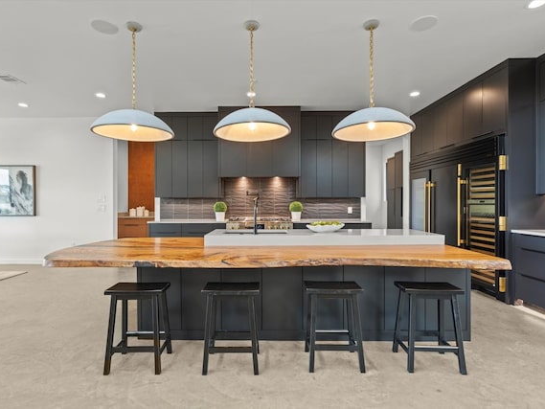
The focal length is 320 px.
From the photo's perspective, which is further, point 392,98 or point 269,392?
point 392,98

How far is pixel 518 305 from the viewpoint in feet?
12.1

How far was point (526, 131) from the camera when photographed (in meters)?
3.66

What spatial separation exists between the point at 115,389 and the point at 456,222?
14.5 ft

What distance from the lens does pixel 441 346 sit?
92.2 inches

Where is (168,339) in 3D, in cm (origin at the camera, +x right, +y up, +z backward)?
(-80, -103, -242)

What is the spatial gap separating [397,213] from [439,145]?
247 cm

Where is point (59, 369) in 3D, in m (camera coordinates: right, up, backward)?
(-1.49, -1.15, -2.20)

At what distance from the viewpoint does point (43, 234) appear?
232 inches

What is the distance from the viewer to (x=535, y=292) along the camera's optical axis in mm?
3414

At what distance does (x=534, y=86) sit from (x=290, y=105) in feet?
10.1

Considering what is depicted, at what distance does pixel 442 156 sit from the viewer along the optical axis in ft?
15.9

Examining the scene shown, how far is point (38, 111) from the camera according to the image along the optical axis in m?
5.45

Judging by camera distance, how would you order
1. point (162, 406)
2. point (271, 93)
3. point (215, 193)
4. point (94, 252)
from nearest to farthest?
1. point (162, 406)
2. point (94, 252)
3. point (271, 93)
4. point (215, 193)

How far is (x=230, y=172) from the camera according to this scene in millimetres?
5328

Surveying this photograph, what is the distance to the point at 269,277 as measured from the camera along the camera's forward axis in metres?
2.65

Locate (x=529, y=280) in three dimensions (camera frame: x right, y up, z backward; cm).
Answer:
(271, -80, -350)

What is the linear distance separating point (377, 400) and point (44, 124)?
6803 mm

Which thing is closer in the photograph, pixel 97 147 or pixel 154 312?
pixel 154 312

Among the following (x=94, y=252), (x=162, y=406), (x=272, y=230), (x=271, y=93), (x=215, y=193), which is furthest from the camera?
(x=215, y=193)

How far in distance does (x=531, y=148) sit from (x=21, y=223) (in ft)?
26.0

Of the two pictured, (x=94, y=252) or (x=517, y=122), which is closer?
(x=94, y=252)

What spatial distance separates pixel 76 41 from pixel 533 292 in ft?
17.4
